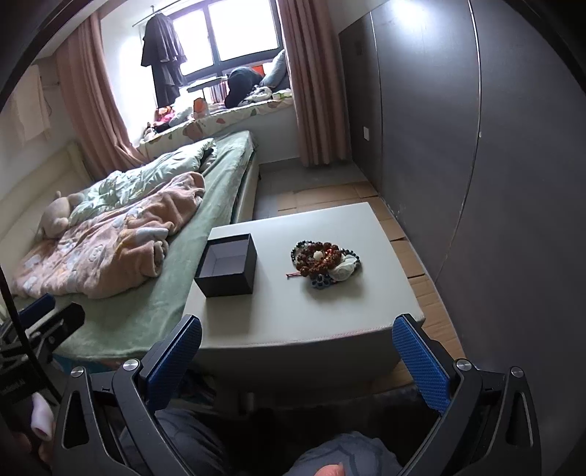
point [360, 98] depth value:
1.23 m
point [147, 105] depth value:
1.73 m
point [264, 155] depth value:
1.83 m
